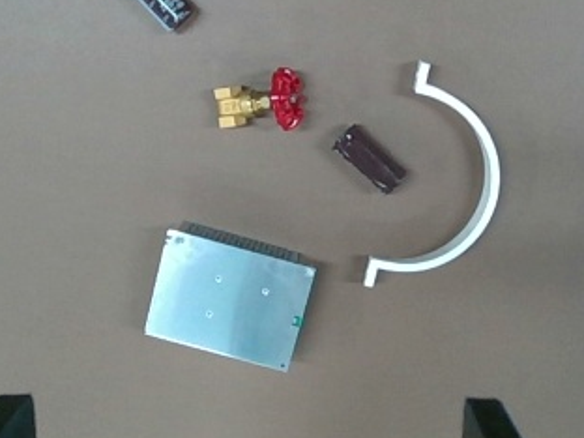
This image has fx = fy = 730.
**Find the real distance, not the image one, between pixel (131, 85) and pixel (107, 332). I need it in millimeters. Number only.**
230

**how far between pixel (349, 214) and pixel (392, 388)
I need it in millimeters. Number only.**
169

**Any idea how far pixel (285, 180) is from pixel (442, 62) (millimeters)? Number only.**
170

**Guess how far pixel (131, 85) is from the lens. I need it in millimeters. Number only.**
629

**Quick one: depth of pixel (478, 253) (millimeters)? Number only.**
647

